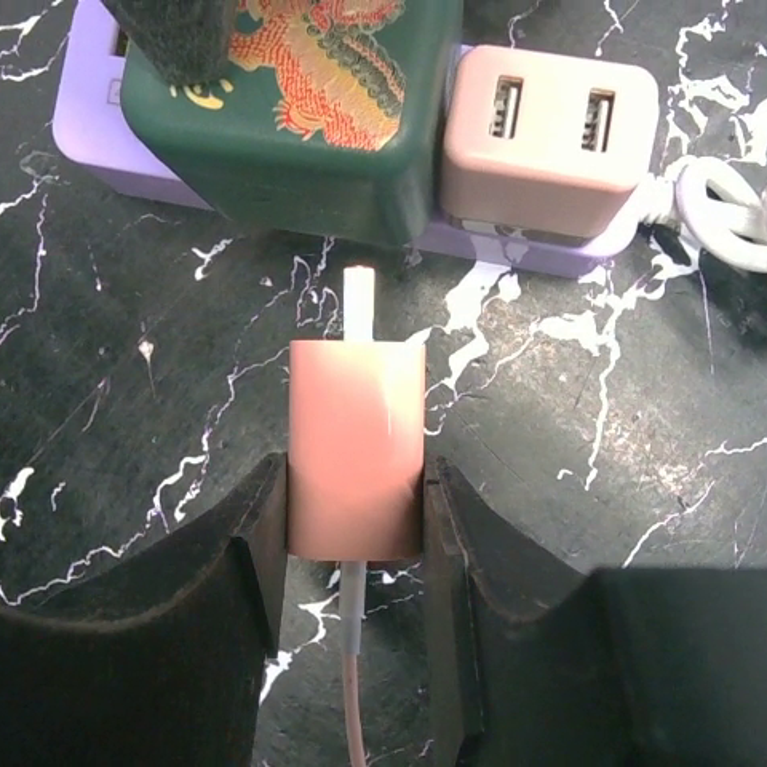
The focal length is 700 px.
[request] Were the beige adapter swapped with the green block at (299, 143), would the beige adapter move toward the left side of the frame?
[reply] yes
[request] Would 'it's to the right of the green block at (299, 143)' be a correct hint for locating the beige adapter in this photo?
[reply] yes
